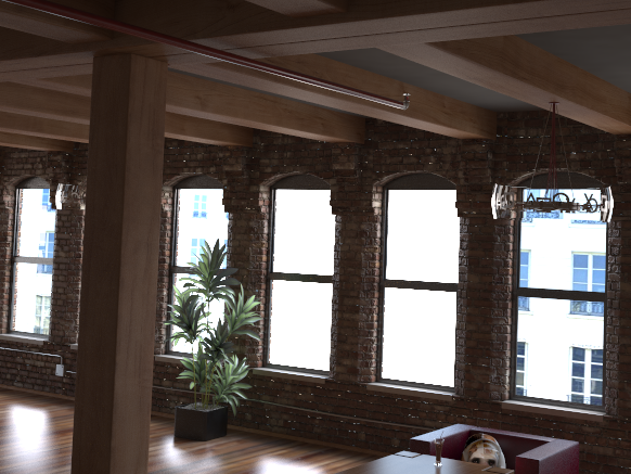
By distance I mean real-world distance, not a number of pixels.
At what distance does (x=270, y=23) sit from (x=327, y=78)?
2.26m

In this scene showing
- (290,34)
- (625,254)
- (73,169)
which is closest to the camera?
(290,34)

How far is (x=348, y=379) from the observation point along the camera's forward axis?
994 cm

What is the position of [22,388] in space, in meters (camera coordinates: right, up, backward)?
(-3.84, -1.98, -12.80)

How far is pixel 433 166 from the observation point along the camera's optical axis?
9.39 metres

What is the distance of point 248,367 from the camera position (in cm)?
1072

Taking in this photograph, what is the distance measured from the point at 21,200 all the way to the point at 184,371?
4.25 m

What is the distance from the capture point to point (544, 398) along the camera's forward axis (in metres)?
8.92

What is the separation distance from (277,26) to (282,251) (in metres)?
6.41

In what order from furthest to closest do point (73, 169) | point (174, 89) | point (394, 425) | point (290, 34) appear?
point (73, 169) > point (394, 425) > point (174, 89) > point (290, 34)

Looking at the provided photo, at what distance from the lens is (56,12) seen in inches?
155

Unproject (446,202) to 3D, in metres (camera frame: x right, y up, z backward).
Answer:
(1.31, 0.35, -9.57)

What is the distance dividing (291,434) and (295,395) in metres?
0.42

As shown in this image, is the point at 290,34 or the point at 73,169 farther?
the point at 73,169

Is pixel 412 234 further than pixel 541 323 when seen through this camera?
Yes

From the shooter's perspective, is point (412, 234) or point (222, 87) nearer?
point (222, 87)

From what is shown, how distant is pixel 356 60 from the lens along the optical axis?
6.68 meters

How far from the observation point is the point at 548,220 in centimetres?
692

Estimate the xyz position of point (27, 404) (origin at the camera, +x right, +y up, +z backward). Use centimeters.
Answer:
(-349, -202, -1188)

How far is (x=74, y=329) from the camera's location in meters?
12.4

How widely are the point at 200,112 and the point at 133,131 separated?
8.88ft

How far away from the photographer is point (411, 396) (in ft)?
31.2

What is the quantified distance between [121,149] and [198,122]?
16.0 feet
